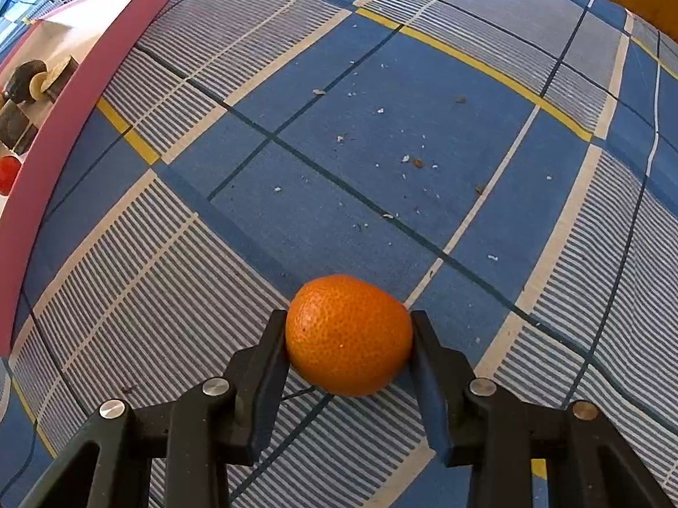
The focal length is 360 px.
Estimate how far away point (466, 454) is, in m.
0.063
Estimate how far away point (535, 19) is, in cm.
20.0
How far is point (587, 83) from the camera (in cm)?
17.5
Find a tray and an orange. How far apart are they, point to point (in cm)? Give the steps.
Tray: at (91, 27), depth ≈ 22.9 cm
Orange: at (347, 333), depth ≈ 9.3 cm
Offset across the image ≈ 32.5 cm
Depth offset = 22.9 - 9.3 = 13.6 cm
Straight-line distance = √(offset across the image² + depth offset²) = √(32.5² + 13.6²) = 35.2 cm
